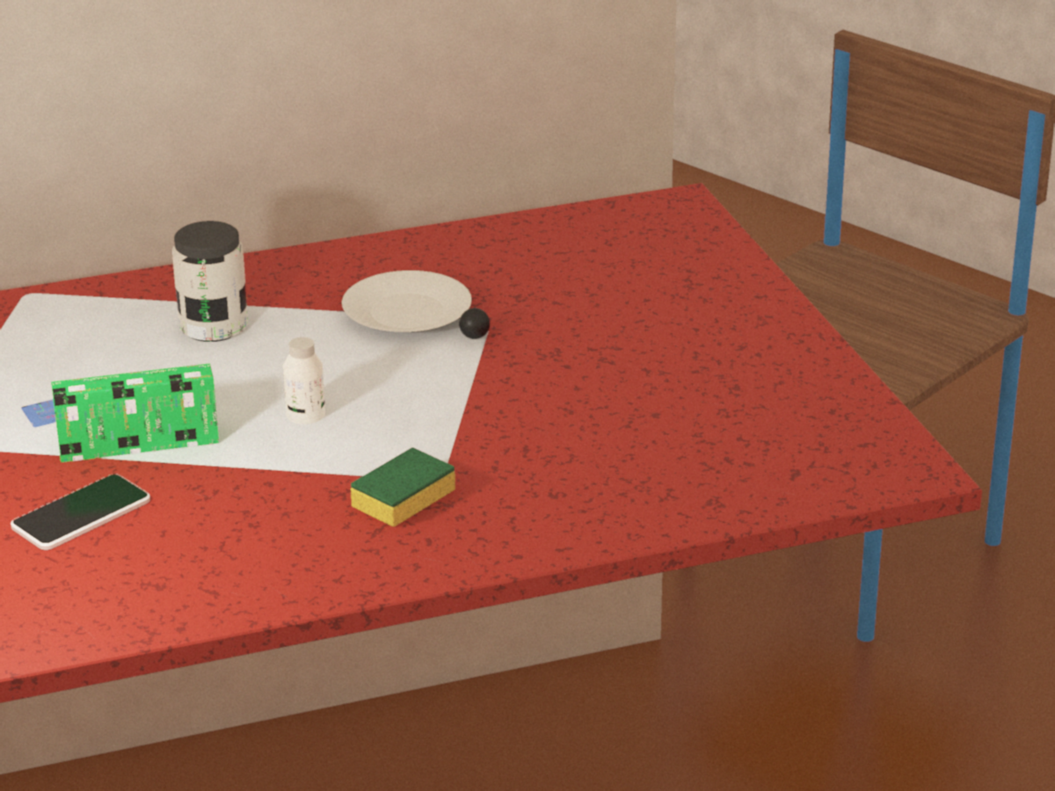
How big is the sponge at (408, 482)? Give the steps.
Real size ≈ 11.3 cm
Opposite edges: (361, 511), (444, 461)
Size in the image = √((444 − 361)² + (511 − 461)²) = 97 px
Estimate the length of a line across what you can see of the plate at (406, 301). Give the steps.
Real size ≈ 16.6 cm
Opposite edges: (342, 301), (470, 301)
Size in the image = 470 − 342 = 128 px
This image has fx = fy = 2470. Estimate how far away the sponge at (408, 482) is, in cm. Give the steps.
Depth = focal length × real size / size in the image = 2470 × 11.3 / 97 = 287.7 cm
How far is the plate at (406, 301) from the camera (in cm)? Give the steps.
Depth = focal length × real size / size in the image = 2470 × 16.6 / 128 = 320.3 cm
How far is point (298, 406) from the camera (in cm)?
294.7
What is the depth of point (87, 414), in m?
2.863
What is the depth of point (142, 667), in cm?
257.5
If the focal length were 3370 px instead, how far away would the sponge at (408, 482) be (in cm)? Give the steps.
Depth = focal length × real size / size in the image = 3370 × 11.3 / 97 = 392.6 cm
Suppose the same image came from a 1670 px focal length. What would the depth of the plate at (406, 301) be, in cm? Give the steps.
Depth = focal length × real size / size in the image = 1670 × 16.6 / 128 = 216.6 cm
